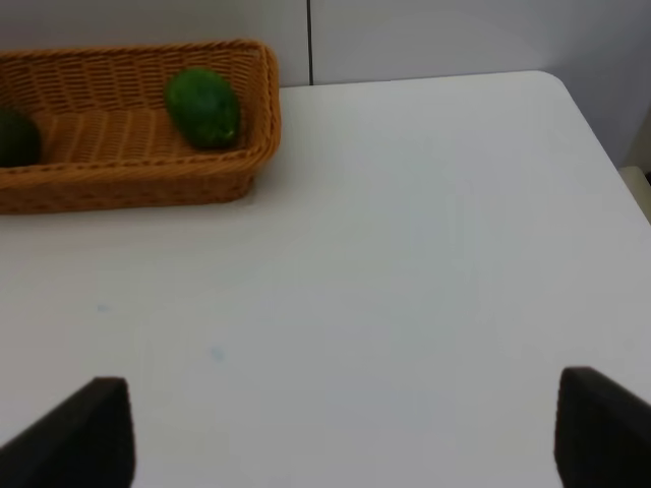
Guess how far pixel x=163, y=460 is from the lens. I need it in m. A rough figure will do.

0.38m

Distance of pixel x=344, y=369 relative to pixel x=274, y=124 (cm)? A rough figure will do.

23cm

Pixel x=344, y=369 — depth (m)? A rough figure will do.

0.43m

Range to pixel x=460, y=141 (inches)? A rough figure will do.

24in

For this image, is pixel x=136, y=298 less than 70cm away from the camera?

yes

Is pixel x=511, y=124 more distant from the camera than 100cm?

no

